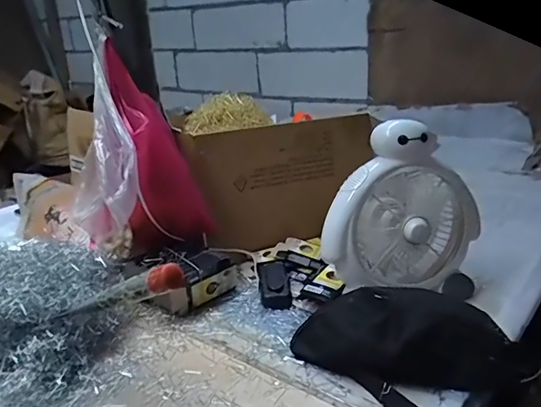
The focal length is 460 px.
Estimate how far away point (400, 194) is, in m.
0.657
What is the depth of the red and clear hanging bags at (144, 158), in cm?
74.9
